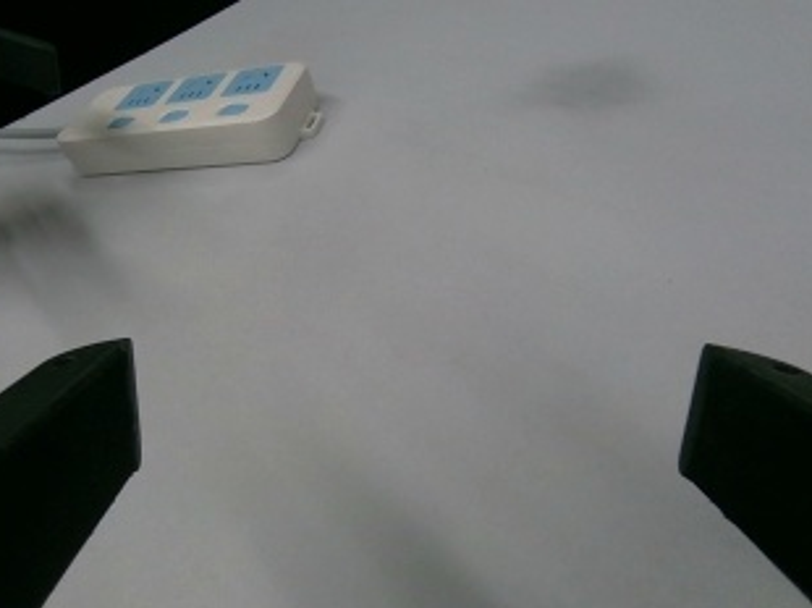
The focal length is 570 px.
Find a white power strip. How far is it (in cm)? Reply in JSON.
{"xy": [229, 116], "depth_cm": 32.1}
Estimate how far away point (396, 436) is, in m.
0.191
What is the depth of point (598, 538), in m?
0.154
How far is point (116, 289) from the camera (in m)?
0.290
